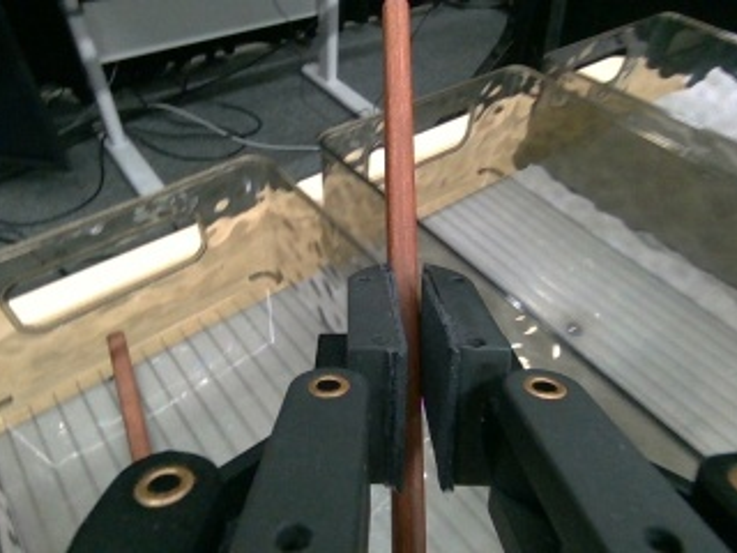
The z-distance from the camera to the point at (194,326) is 25 centimetres.
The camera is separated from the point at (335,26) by 156 centimetres.
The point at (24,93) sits 105 centimetres from the camera.
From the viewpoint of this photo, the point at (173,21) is 132 centimetres away.
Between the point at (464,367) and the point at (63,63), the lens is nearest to the point at (464,367).
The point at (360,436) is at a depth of 6 centimetres.
